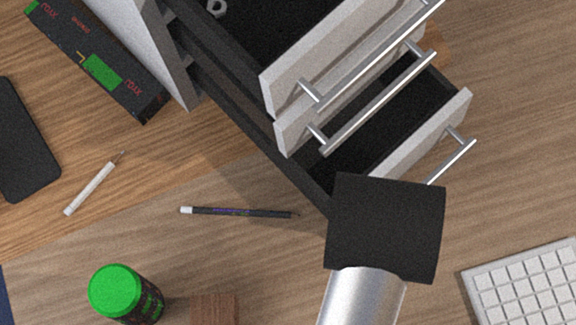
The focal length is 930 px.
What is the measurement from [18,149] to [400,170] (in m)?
0.44

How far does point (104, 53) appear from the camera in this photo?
3.522 feet

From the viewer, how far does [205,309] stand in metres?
0.98

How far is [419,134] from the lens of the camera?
0.95 m

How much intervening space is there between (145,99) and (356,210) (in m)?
0.59

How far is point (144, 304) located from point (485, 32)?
50.5 cm

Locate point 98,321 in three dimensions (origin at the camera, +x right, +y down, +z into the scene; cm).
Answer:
(-20.9, 17.6, 103.1)

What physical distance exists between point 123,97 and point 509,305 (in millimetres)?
484

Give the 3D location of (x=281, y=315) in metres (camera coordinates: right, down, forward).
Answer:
(-0.007, 0.168, 1.022)

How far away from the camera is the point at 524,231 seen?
103.2cm

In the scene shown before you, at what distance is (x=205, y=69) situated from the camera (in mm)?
954

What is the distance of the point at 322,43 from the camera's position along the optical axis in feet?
2.49

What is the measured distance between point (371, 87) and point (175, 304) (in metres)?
0.33

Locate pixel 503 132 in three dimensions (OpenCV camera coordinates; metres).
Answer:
(0.246, -0.034, 1.063)

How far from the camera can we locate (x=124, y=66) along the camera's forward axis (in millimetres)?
1068

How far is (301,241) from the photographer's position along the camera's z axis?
1043mm

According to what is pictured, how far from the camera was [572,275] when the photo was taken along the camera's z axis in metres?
1.00

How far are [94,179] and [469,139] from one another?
424mm
